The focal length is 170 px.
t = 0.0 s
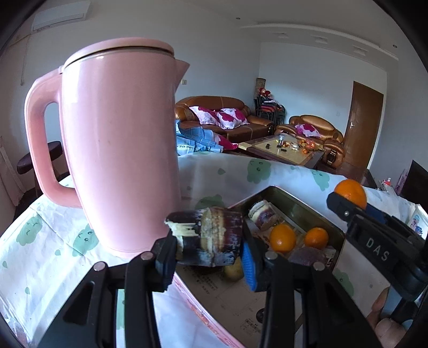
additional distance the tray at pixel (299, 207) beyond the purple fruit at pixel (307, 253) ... 8.5 centimeters
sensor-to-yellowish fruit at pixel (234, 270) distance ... 15.0 centimeters
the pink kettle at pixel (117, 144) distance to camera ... 11.6 centimeters
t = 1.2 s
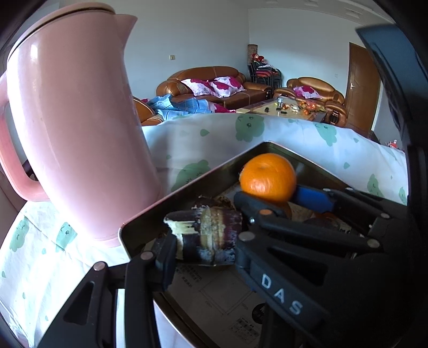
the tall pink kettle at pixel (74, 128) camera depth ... 8.4 centimeters
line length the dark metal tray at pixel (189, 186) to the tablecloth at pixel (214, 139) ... 11.2 centimeters
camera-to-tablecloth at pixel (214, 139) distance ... 23.1 centimeters
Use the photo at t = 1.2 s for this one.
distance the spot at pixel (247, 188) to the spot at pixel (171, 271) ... 7.9 centimeters
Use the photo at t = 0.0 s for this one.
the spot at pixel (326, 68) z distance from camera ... 240.9 centimeters
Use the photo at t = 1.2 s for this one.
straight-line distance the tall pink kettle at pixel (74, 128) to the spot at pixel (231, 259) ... 13.9 centimeters
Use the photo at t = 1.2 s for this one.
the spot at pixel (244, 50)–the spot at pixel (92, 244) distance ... 451.8 centimeters
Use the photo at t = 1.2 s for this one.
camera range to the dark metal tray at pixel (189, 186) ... 14.4 centimeters
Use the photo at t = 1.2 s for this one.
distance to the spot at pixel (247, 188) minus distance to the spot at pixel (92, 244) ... -2.1 centimeters
